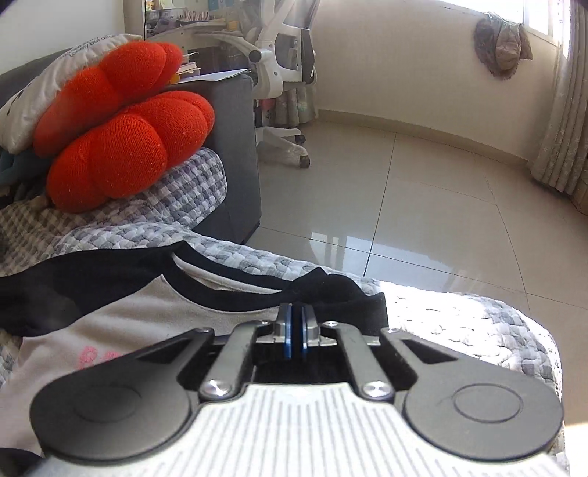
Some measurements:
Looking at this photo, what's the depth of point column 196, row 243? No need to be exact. 30 centimetres
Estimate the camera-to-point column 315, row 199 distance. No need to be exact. 111 centimetres
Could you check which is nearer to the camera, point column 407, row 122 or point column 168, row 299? Point column 168, row 299
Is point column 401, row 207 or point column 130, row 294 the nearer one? Point column 130, row 294
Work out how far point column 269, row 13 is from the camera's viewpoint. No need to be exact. 76 centimetres
